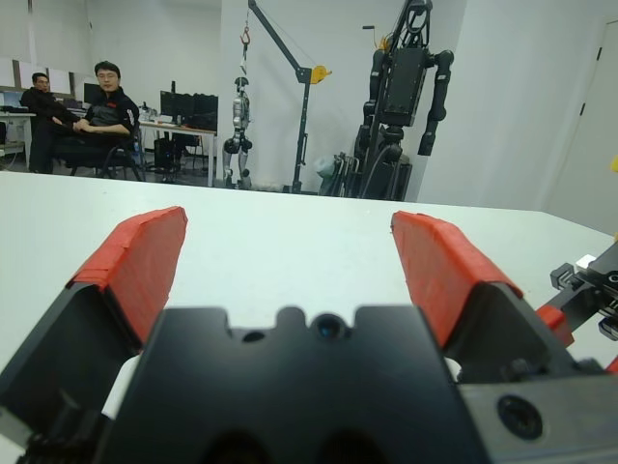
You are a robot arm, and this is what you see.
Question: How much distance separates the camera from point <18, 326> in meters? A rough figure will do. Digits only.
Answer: 0.2

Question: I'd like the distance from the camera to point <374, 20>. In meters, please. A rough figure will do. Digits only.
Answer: 2.8

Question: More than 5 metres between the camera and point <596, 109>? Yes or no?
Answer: No.

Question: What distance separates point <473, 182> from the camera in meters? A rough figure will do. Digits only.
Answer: 2.6

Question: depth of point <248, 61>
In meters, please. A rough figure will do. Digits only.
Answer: 3.1

